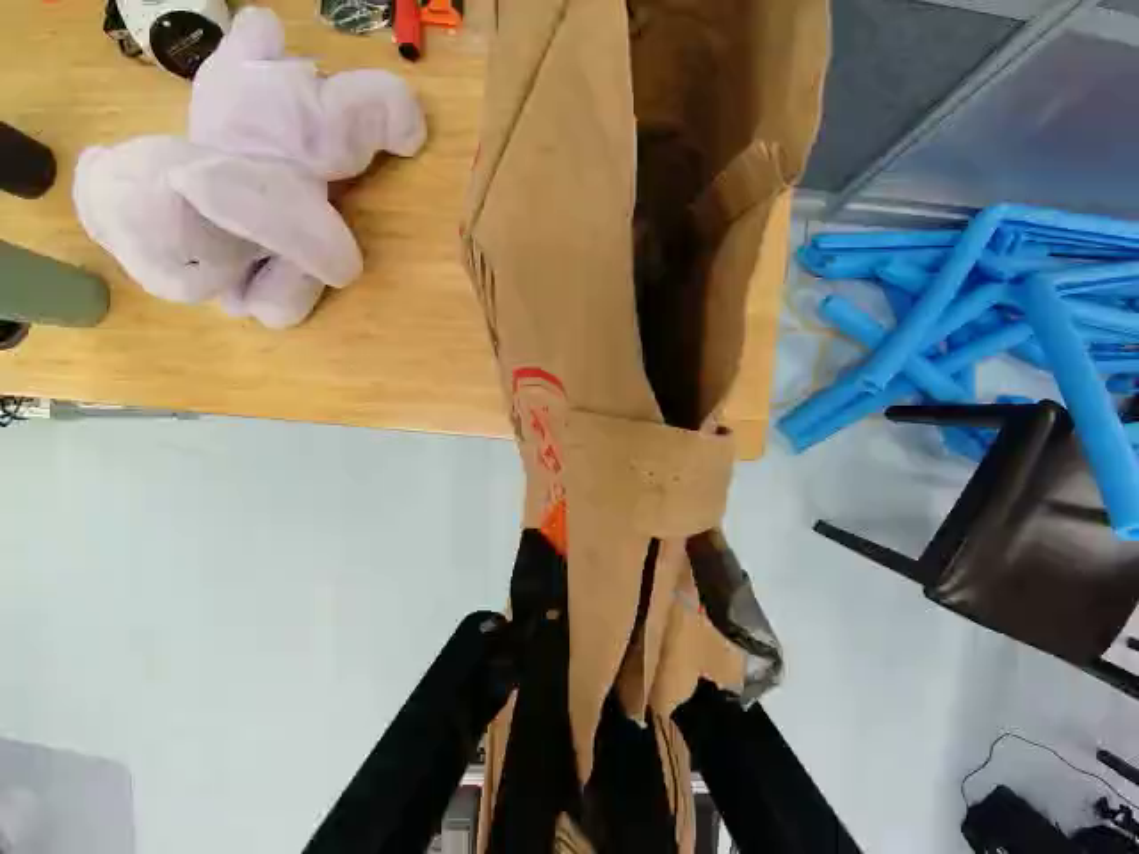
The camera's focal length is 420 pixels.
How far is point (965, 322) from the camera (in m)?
1.106
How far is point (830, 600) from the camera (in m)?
1.237
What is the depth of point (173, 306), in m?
0.483
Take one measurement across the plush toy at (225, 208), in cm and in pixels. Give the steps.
Real span ≈ 29.8 cm
Opposite edges: (141, 285), (379, 71)
Span in pixels = √((379 − 141)² + (285 − 71)²) = 320 px
